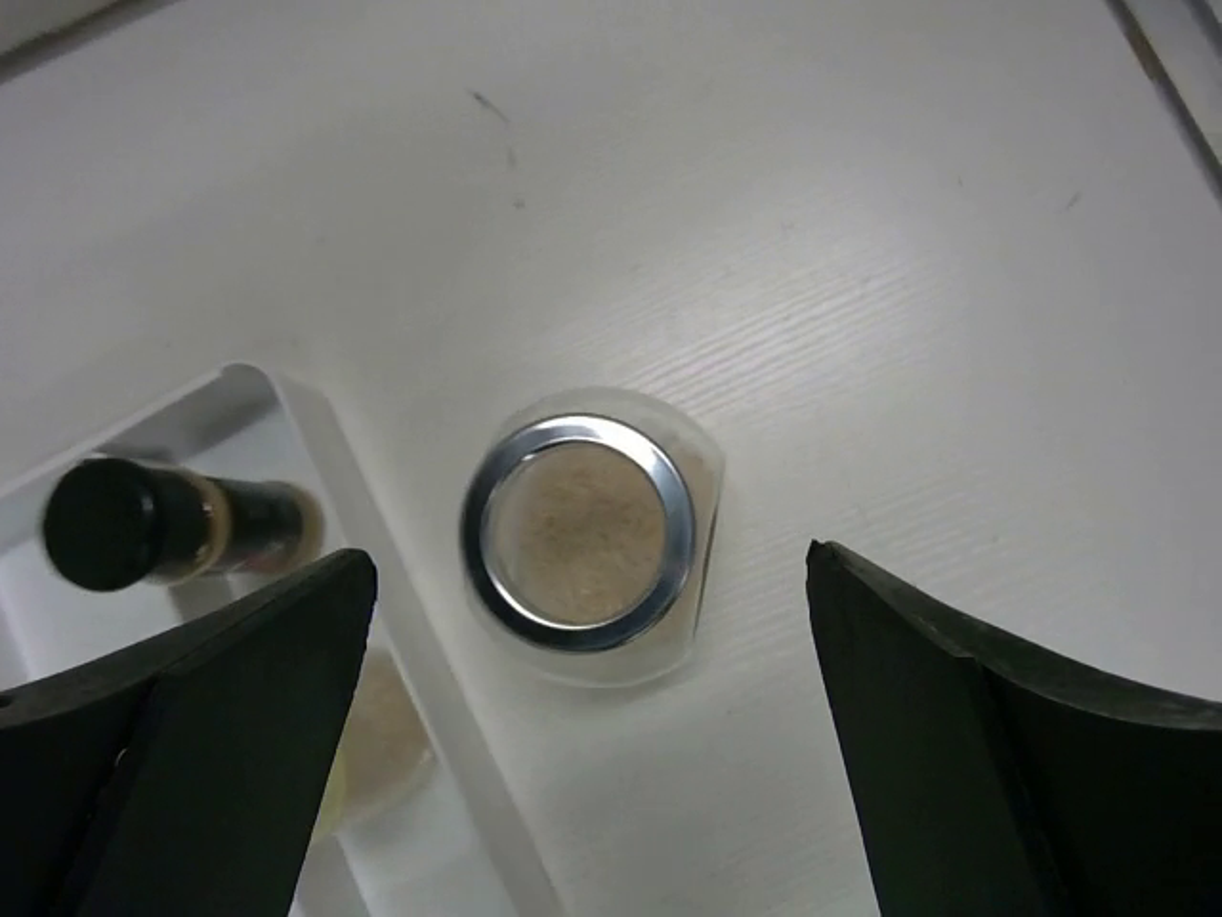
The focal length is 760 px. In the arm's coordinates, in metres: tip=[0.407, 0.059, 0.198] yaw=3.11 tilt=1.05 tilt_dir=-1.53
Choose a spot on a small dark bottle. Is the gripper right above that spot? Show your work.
Small dark bottle: pixel (125, 524)
Spot straight below the gripper: (652, 576)
Error right in the image ≈ -0.150 m
Error up in the image ≈ 0.014 m
Image right, in the arm's axes = (cos(yaw), sin(yaw)) = (cos(3.11), sin(3.11)) = (-1.000, 0.032)
Image up, in the arm's axes = (-sin(yaw), cos(yaw)) = (-0.032, -1.000)
Move = error right · image right + error up · image up = -0.150 · (-1.000, 0.032) + 0.014 · (-0.032, -1.000) = (0.150, -0.019) m
Goal = tip + move = (0.407, 0.059) + (0.150, -0.019) = (0.557, 0.040) m
Distance to move = √(0.150² + (-0.019)²) = 0.151 m
Lined up (within 0.02 m)? 0.151 ≥ 0.02, so no
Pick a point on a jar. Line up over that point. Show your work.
Jar: pixel (596, 488)
Spot straight below the gripper: (652, 576)
Error right in the image ≈ -0.022 m
Error up in the image ≈ 0.035 m
Image right, in the arm's axes = (cos(yaw), sin(yaw)) = (cos(3.11), sin(3.11)) = (-1.000, 0.032)
Image up, in the arm's axes = (-sin(yaw), cos(yaw)) = (-0.032, -1.000)
Move = error right · image right + error up · image up = -0.022 · (-1.000, 0.032) + 0.035 · (-0.032, -1.000) = (0.021, -0.036) m
Goal = tip + move = (0.407, 0.059) + (0.021, -0.036) = (0.428, 0.023) m
Distance to move = √(0.021² + (-0.036)²) = 0.042 m
Already lined up (within 0.02 m)? 0.042 ≥ 0.02, so no
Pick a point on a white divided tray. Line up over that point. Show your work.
White divided tray: pixel (451, 854)
Spot straight below the gripper: (652, 576)
Error right in the image ≈ -0.087 m
Error up in the image ≈ -0.112 m
Image right, in the arm's axes = (cos(yaw), sin(yaw)) = (cos(3.11), sin(3.11)) = (-1.000, 0.032)
Image up, in the arm's axes = (-sin(yaw), cos(yaw)) = (-0.032, -1.000)
Move = error right · image right + error up · image up = -0.087 · (-1.000, 0.032) + (-0.112) · (-0.032, -1.000) = (0.091, 0.109) m
Goal = tip + move = (0.407, 0.059) + (0.091, 0.109) = (0.498, 0.168) m
Distance to move = √(0.091² + 0.109²) = 0.142 m
Already lined up (within 0.02 m)? 0.142 ≥ 0.02, so no
